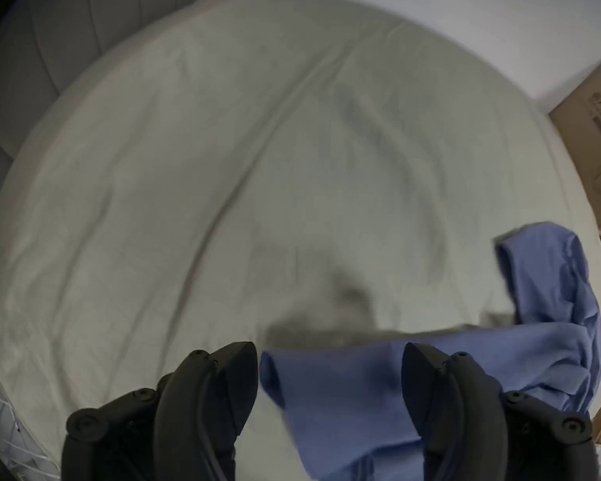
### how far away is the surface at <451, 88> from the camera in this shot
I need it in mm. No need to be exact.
Approximately 221 mm

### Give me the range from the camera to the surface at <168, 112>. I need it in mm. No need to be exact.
Approximately 154 mm

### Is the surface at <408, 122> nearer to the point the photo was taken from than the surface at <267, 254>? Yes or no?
No

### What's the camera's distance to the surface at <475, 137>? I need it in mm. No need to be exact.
Approximately 186 mm

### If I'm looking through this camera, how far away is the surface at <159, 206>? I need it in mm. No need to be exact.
Approximately 127 mm

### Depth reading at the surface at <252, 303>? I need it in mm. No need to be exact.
Approximately 114 mm

